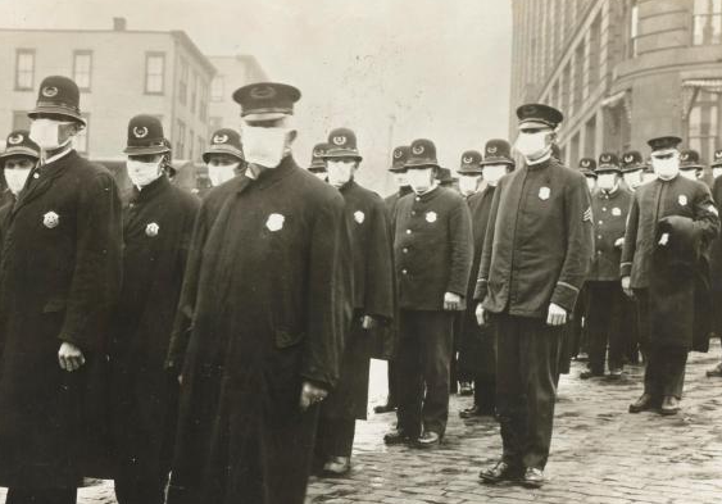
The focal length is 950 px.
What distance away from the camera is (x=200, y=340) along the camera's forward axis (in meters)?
4.27

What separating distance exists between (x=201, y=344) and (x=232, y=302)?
0.85ft

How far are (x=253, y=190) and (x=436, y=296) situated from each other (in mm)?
3929

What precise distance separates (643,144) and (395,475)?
23.1 meters

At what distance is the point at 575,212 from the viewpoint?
22.0 feet

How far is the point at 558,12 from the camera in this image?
4724 cm

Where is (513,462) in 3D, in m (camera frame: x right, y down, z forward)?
(1.07, 1.47, 6.64)

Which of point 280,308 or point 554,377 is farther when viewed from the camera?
point 554,377

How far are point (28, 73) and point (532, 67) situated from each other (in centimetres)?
3016

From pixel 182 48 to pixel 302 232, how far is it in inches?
1825

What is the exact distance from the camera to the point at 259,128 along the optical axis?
439 cm

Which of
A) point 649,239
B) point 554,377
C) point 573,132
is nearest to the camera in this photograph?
point 554,377

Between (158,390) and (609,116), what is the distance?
2870 cm

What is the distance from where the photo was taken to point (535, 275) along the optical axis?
6685 millimetres

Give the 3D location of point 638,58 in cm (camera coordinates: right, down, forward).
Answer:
(842, -589, 2929)

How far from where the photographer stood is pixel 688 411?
908 centimetres

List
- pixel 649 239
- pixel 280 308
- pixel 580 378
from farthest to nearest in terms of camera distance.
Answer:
pixel 580 378 → pixel 649 239 → pixel 280 308

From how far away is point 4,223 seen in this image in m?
5.27

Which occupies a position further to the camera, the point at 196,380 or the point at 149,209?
the point at 149,209

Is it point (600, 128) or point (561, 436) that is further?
point (600, 128)

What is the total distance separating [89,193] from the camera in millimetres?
4776

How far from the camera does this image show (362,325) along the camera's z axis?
23.8ft

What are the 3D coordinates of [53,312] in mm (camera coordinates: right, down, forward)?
(-1515, 296, 4601)
